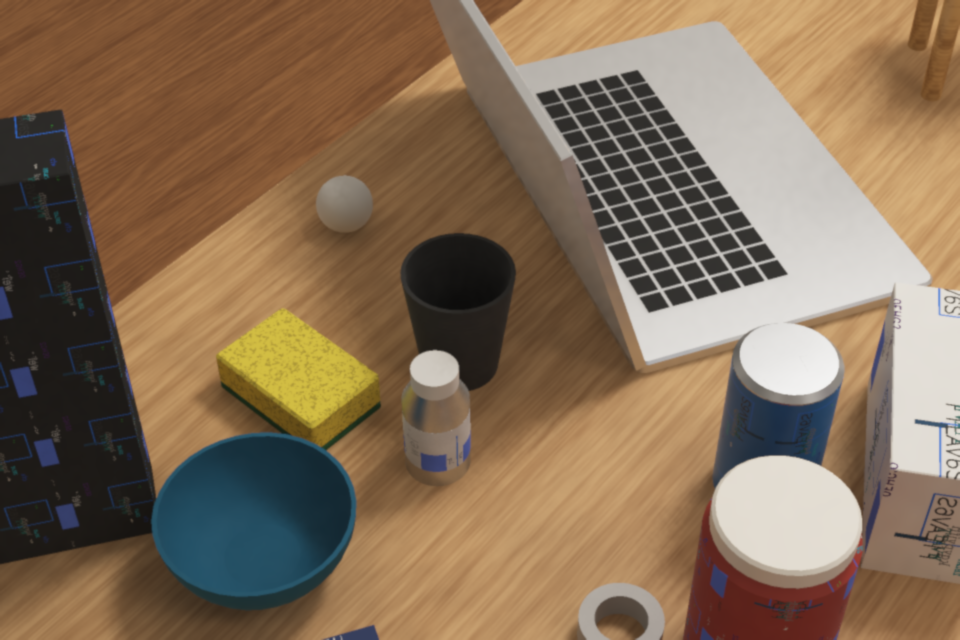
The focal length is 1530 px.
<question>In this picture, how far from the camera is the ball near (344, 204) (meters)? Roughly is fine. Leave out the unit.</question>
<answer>1.14</answer>
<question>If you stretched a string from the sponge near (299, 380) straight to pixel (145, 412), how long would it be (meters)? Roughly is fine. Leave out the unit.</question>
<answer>0.11</answer>
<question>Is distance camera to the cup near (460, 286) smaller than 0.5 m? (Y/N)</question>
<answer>N</answer>
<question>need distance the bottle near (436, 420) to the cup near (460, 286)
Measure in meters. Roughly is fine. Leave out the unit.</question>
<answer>0.14</answer>
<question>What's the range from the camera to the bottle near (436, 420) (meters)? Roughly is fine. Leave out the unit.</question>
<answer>0.95</answer>
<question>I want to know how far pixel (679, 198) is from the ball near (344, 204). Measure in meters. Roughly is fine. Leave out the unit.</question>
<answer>0.26</answer>
